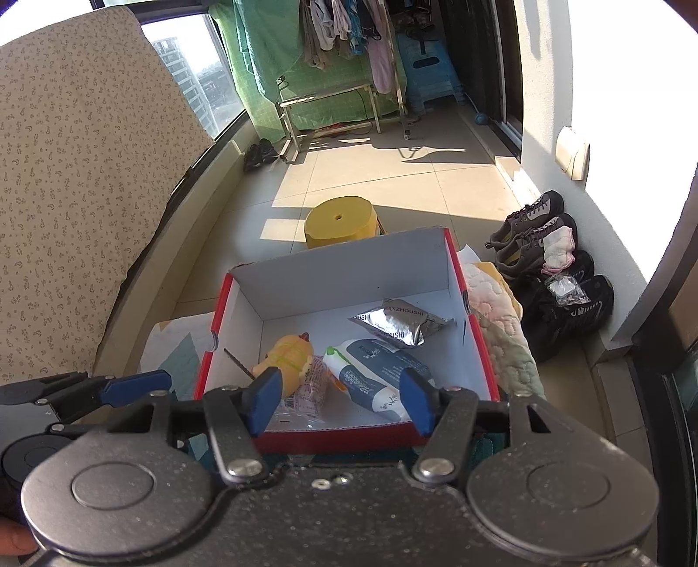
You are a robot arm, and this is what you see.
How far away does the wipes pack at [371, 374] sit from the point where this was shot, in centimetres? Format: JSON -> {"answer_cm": 30.3}
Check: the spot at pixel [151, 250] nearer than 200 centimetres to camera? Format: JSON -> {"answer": true}
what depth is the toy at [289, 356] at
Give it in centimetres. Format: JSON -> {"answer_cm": 30.4}
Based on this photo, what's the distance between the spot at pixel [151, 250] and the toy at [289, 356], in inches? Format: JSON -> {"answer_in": 39.1}
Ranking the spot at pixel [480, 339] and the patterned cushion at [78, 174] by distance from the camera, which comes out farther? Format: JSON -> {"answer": "patterned cushion at [78, 174]"}
